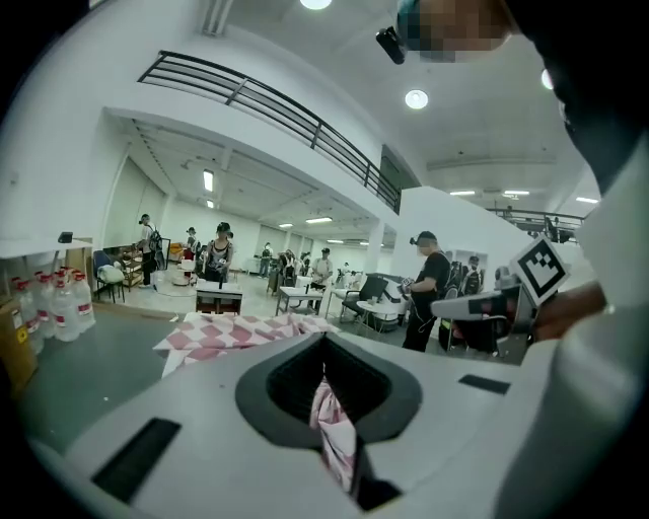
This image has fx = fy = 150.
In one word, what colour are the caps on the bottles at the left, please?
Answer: Red
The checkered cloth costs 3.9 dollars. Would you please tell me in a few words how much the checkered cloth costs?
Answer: It costs 3.9 dollars
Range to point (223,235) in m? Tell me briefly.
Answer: The camera is 1.95 m from point (223,235).
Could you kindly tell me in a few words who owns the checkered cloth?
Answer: Sorry, the photo can't tell
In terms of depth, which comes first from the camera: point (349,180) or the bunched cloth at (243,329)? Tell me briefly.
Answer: The bunched cloth at (243,329) is nearer the lens.
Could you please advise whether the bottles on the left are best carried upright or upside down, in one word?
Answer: Upright
